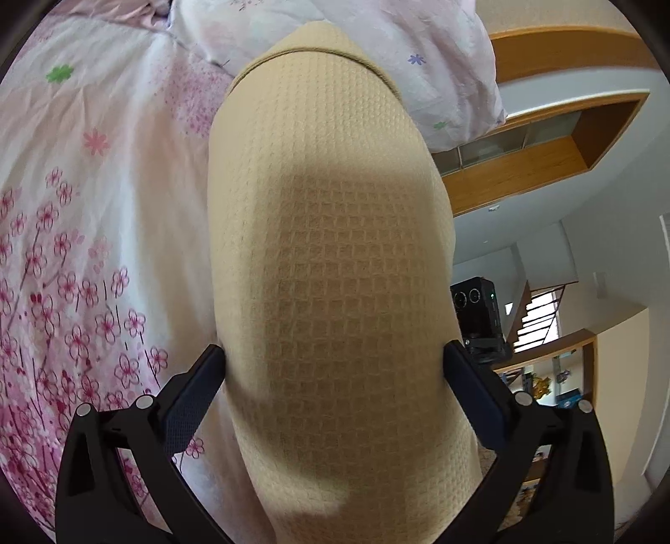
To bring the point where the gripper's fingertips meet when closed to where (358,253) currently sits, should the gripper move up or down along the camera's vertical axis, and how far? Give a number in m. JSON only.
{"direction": "up", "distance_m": 0.041}

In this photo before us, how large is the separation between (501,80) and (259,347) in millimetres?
735

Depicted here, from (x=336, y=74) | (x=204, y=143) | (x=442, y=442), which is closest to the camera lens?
(x=442, y=442)

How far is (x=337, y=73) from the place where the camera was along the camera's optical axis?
0.353 ft

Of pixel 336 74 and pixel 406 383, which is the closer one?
pixel 406 383

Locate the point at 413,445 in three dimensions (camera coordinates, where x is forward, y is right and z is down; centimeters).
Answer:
(7.9, 3.0, 6.7)

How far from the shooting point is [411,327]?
0.299 feet

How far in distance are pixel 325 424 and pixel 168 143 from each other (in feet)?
0.616

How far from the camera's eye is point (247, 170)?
0.313 feet

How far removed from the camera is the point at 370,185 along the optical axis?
100mm

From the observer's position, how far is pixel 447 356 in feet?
0.305

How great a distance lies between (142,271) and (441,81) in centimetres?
36.5

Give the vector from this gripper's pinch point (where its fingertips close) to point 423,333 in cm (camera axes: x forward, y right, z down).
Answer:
(-3.8, 3.4, -1.1)

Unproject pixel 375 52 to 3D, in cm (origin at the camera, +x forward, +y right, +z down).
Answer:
(20.5, 4.6, -24.1)

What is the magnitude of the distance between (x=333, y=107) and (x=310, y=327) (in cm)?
9.7

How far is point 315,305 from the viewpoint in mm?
85

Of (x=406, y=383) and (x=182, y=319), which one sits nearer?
(x=406, y=383)

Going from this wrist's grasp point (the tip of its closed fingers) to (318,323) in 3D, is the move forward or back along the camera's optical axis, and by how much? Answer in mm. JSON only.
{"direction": "back", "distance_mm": 47}

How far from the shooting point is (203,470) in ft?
0.301

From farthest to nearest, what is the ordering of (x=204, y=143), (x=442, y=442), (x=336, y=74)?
(x=204, y=143) → (x=336, y=74) → (x=442, y=442)

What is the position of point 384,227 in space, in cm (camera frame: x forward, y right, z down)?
(9.7, 1.9, -1.7)

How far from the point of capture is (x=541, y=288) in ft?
11.221

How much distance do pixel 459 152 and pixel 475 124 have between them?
3.870ft

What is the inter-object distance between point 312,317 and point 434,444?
0.239ft

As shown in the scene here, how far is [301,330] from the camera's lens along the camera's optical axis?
8.4cm

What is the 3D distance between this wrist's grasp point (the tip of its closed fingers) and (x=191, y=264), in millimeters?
92
